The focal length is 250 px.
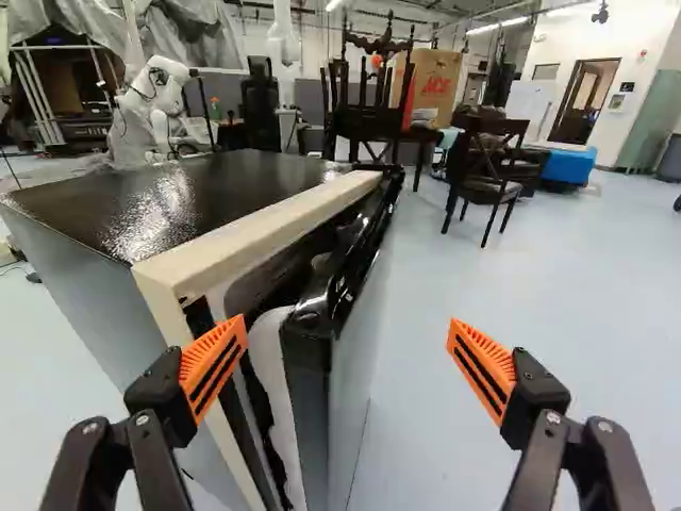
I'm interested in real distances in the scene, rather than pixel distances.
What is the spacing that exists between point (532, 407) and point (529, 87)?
855.2cm

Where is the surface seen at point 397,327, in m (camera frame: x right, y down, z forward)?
(0.225, 0.304, 1.245)

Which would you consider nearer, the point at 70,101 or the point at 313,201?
the point at 313,201

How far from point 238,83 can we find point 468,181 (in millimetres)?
2742

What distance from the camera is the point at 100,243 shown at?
0.221 m

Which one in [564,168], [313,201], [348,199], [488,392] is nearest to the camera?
[488,392]

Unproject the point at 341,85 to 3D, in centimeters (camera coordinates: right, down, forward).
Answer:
(-8.7, -149.7, 211.0)

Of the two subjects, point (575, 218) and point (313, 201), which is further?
point (575, 218)

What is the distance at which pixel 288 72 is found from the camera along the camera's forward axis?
1751 millimetres

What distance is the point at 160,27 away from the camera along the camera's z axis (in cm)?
257.9

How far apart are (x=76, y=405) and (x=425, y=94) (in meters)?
3.056

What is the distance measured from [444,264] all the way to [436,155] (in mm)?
3371

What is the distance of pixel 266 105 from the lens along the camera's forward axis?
2235mm

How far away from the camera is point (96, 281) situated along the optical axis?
24.3cm

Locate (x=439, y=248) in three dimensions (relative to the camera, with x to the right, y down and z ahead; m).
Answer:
(0.701, -0.132, 2.014)

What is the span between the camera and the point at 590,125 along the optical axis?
18.578 ft

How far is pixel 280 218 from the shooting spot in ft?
0.920

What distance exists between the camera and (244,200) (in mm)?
324

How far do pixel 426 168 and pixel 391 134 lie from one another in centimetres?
256.5

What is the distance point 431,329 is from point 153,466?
127.7cm

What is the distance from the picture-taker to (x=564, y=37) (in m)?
5.472

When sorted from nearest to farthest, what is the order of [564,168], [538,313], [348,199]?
1. [348,199]
2. [538,313]
3. [564,168]
